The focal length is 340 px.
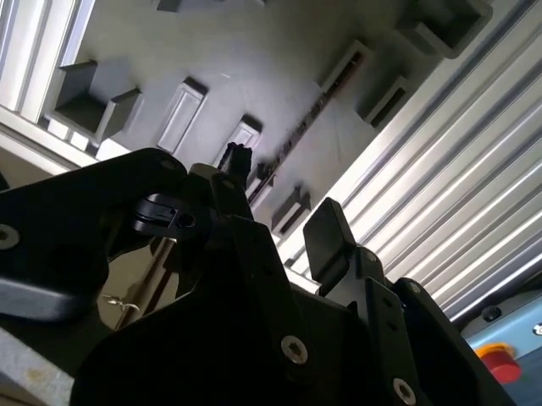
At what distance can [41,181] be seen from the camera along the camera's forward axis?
0.08 m

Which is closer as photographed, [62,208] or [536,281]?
[62,208]

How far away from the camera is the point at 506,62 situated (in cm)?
22.7

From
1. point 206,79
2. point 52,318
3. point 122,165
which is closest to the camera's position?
point 52,318

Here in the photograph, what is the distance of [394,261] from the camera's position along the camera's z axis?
31.3 centimetres

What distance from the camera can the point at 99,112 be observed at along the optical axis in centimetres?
23.7

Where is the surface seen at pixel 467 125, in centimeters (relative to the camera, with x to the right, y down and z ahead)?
(14.7, -5.8, 24.9)

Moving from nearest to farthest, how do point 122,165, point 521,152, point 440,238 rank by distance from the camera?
point 122,165, point 521,152, point 440,238

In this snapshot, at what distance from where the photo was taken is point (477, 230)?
29.2 cm

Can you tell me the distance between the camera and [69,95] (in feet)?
0.72

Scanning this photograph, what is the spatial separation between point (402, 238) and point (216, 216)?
0.24 m

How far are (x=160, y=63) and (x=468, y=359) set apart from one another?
9.22 inches

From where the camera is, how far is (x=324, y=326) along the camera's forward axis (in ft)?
0.27

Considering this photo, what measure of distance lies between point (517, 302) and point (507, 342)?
0.121 feet

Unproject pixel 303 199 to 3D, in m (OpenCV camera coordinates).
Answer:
(0.027, -0.003, 0.270)

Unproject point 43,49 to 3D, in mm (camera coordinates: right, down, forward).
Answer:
(-161, -109, 235)

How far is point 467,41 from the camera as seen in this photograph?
0.596ft

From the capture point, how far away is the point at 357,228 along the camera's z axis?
0.30 metres

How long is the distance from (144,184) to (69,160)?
235 millimetres

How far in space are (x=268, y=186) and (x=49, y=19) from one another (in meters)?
0.19

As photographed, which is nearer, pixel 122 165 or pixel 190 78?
pixel 122 165

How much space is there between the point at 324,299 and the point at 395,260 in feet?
0.80

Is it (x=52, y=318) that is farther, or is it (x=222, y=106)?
(x=222, y=106)
